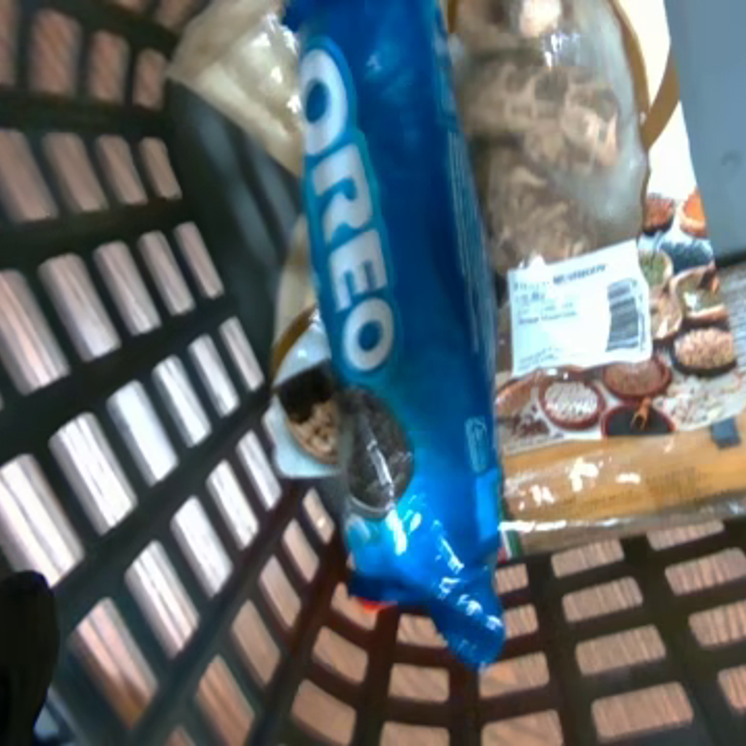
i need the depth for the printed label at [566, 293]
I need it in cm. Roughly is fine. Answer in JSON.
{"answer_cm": 21}

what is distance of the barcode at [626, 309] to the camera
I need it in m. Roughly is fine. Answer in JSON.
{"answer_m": 0.21}

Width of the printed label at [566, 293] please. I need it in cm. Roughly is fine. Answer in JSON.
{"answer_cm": 4}

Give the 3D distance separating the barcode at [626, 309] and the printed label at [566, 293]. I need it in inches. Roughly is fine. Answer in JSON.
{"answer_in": 1}

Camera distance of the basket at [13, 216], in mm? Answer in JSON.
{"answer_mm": 174}

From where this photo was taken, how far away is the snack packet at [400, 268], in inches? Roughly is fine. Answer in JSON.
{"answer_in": 7}

